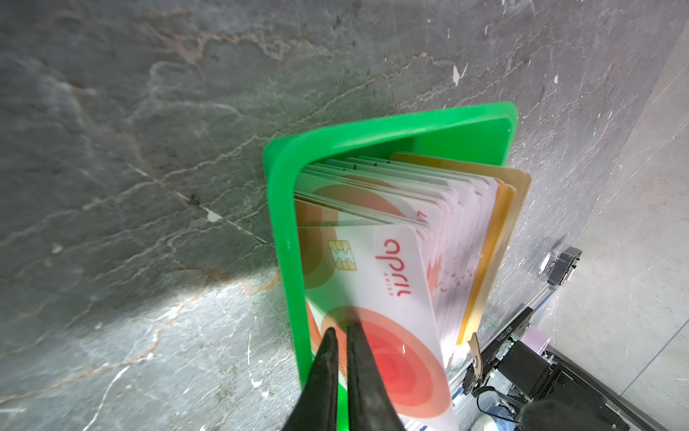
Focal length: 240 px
With pixel x increasing to the right, is the credit cards at (458,231)'s x-coordinate minus the image centre's x positive or negative? positive
A robot computes the horizontal offset from the gold chip at (342,257) to the credit cards at (458,231) in image pixels, with x increasing rightward. Is that offset positive or negative? positive
